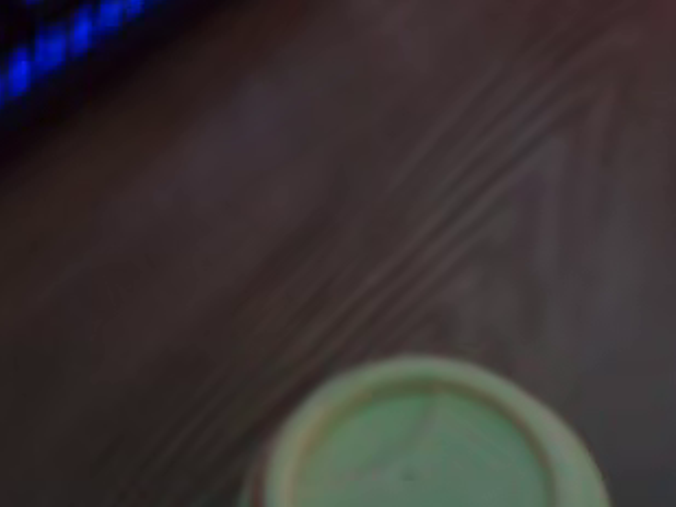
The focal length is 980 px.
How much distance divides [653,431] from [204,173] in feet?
0.460

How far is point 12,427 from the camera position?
0.222 metres

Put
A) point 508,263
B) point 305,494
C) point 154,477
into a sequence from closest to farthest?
1. point 305,494
2. point 154,477
3. point 508,263

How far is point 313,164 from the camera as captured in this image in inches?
11.39

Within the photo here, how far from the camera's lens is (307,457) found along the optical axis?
0.313 ft

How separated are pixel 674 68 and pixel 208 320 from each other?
0.629 ft

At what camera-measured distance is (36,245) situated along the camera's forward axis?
0.848 ft

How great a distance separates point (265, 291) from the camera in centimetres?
25.5

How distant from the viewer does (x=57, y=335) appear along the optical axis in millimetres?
240

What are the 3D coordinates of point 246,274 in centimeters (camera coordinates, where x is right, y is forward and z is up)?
(-2.4, 25.9, -0.6)

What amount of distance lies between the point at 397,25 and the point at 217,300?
137 millimetres

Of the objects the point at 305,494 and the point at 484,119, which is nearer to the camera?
the point at 305,494

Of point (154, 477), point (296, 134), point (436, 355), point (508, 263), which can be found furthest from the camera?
point (296, 134)

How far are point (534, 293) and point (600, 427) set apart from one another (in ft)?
0.142

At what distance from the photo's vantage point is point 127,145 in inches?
11.32

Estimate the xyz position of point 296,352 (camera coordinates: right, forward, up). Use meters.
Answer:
(-0.010, 0.243, -0.025)

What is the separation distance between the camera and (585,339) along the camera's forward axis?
9.99 inches

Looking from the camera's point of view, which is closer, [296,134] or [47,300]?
[47,300]

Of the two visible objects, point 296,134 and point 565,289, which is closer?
point 565,289

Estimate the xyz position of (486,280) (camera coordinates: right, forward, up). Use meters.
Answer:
(0.040, 0.265, -0.007)

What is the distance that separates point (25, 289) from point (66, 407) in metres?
0.038

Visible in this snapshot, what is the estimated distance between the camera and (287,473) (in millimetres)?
93

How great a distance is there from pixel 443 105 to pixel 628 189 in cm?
6.3
